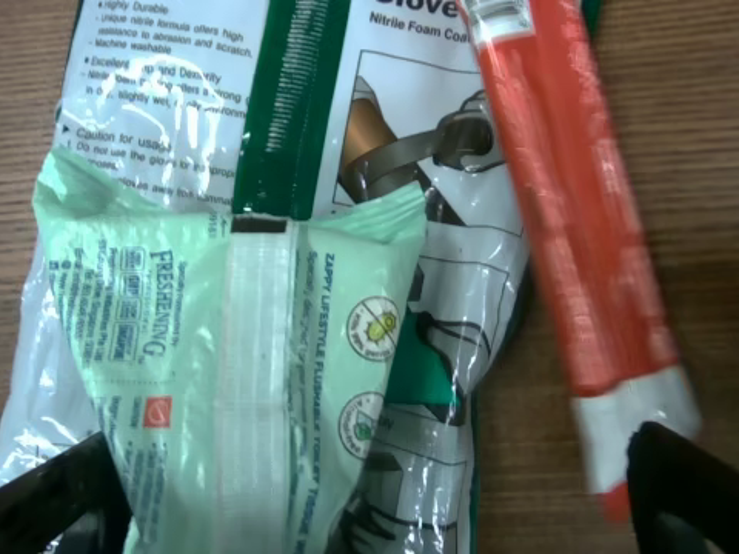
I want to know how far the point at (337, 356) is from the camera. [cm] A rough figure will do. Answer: Approximately 10 centimetres.
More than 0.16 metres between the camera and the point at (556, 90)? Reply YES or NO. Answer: NO.
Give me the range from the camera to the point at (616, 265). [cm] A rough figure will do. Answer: Approximately 12 centimetres.
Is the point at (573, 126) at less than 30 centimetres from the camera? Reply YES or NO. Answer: YES.
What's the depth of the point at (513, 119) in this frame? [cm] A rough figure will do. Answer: Approximately 12 centimetres.
